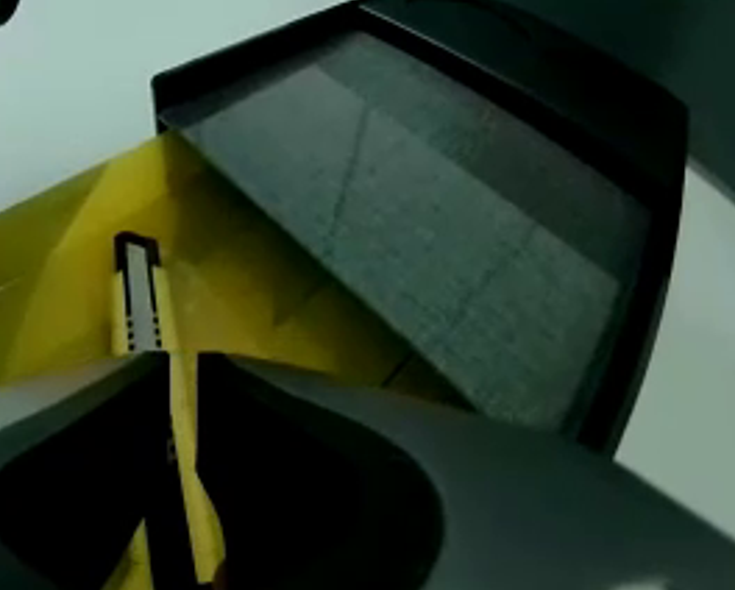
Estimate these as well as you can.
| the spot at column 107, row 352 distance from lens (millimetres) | 154 |
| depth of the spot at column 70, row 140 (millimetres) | 194 |
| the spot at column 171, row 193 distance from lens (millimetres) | 192 |
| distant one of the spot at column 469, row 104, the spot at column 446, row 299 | spot at column 469, row 104 |
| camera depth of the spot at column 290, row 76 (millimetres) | 188 |
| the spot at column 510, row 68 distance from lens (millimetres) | 213 |
